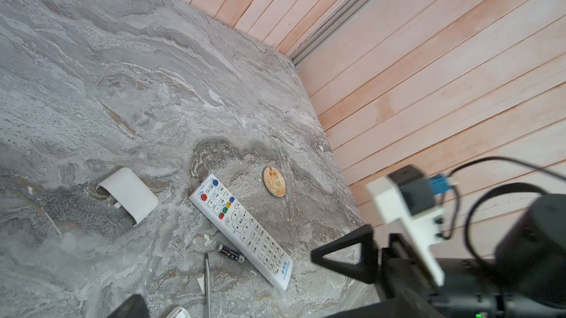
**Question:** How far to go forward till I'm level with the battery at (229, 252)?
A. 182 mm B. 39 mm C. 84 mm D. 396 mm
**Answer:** A

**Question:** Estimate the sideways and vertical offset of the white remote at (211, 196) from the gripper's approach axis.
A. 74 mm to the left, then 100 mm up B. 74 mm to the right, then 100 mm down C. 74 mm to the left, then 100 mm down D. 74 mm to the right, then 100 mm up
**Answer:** C

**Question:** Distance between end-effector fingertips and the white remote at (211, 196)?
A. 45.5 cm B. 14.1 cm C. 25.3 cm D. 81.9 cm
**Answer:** C

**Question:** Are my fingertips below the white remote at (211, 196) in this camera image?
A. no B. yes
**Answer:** B

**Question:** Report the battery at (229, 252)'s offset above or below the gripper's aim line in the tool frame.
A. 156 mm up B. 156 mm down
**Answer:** B

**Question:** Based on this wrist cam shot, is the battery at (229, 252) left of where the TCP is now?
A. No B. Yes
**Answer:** B

